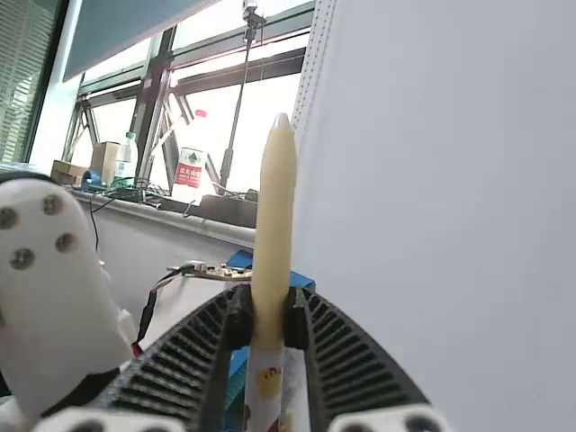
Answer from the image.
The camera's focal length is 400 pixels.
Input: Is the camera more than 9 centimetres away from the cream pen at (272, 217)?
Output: yes
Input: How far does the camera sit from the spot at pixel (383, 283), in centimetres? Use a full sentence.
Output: The range from the camera to the spot at pixel (383, 283) is 52.2 centimetres.
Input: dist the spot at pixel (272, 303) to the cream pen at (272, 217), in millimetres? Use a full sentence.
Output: The estimated distance from the cream pen at (272, 217) to the spot at pixel (272, 303) is 27 millimetres.
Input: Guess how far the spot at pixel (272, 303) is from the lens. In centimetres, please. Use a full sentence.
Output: Seen from the camera, the spot at pixel (272, 303) lies at a depth of 12.5 centimetres.
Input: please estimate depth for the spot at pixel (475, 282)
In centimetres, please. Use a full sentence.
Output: Measured from the camera, the spot at pixel (475, 282) is 44.8 centimetres away.
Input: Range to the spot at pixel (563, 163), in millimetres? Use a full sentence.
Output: The z-distance from the camera to the spot at pixel (563, 163) is 419 millimetres.
